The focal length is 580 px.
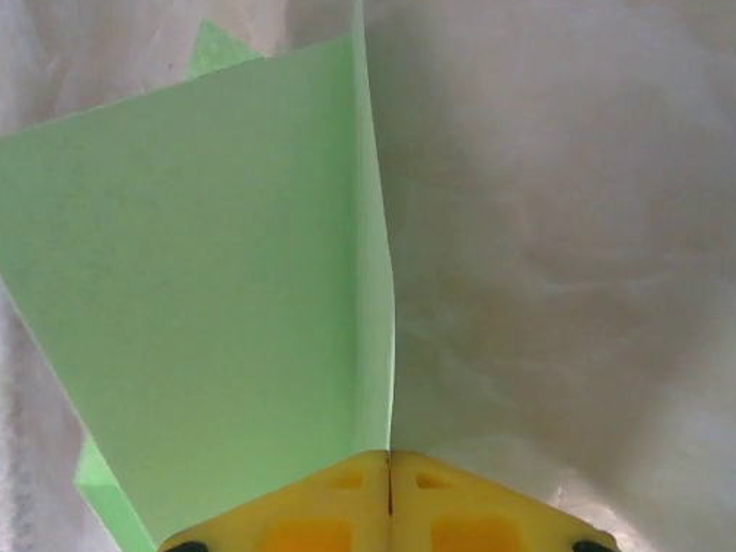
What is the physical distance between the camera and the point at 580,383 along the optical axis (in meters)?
0.10

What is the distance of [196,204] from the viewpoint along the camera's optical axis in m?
0.11

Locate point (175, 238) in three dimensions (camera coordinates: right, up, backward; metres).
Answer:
(-0.036, 0.007, -0.109)

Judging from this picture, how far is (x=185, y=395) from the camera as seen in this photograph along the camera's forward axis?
0.11m

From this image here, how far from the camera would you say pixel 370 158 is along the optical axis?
0.12 m

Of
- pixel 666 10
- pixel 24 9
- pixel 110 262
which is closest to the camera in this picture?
pixel 666 10

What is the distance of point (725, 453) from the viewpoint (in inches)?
3.19

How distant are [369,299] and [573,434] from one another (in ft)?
0.16

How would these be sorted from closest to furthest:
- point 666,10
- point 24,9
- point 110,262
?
point 666,10 → point 110,262 → point 24,9

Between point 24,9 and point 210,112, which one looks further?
point 24,9

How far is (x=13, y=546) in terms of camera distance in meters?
0.34

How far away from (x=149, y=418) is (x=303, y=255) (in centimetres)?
4.4

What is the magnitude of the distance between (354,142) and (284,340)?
0.04m

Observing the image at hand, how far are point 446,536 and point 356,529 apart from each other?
0.039ft

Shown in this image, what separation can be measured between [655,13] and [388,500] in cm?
7.8

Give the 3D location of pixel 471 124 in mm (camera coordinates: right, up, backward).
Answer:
(19, 28, -104)

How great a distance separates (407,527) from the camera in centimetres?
6.8

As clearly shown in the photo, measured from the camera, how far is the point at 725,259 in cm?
7.8

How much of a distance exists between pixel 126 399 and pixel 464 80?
0.09 m

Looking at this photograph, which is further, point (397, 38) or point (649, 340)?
point (397, 38)

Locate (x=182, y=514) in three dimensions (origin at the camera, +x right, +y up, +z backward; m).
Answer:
(-0.037, -0.048, -0.117)

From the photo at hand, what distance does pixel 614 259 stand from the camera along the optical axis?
0.09m

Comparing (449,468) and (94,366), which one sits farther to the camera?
(94,366)
